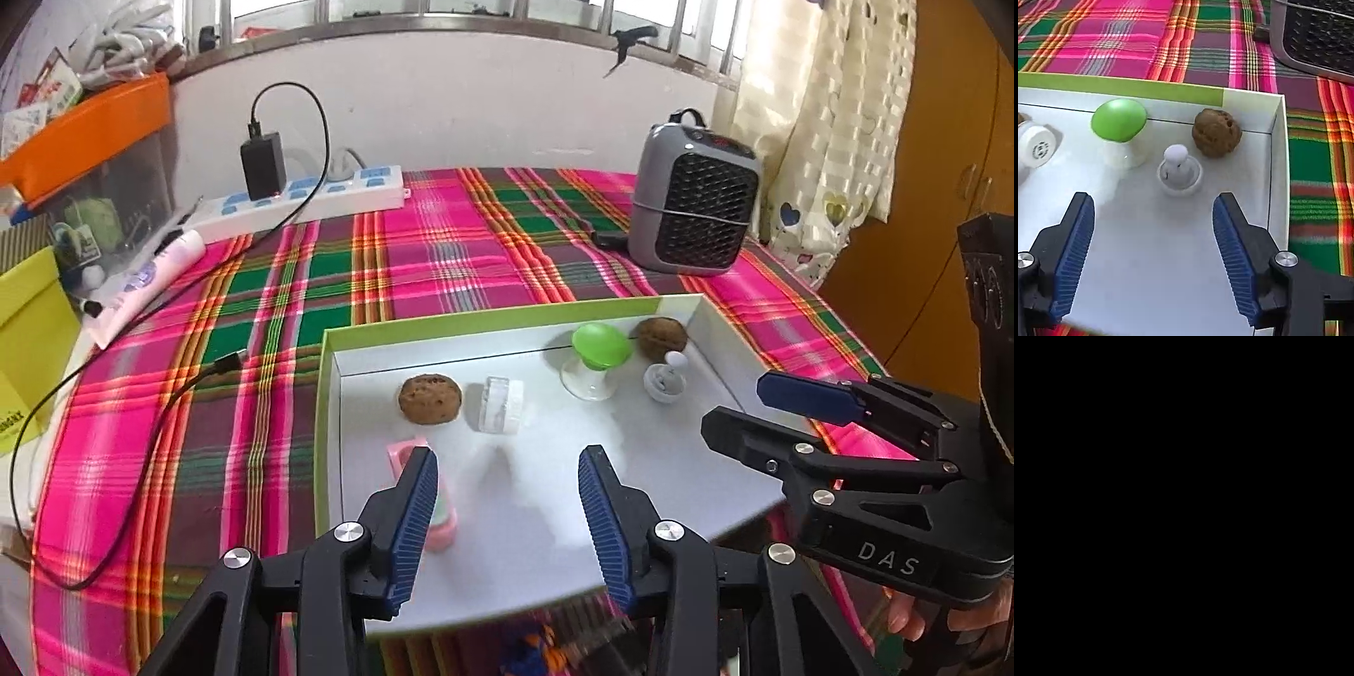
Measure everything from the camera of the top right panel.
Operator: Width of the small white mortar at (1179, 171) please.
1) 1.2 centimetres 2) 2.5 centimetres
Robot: 2
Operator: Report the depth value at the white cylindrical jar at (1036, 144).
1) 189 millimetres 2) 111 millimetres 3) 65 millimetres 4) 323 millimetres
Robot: 1
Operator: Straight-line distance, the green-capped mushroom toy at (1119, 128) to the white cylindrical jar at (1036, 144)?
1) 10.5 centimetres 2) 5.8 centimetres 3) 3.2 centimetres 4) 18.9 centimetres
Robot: 2
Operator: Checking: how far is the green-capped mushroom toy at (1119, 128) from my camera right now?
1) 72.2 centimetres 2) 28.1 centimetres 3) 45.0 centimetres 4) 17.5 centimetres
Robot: 4
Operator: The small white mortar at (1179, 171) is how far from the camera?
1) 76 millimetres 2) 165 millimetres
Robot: 2
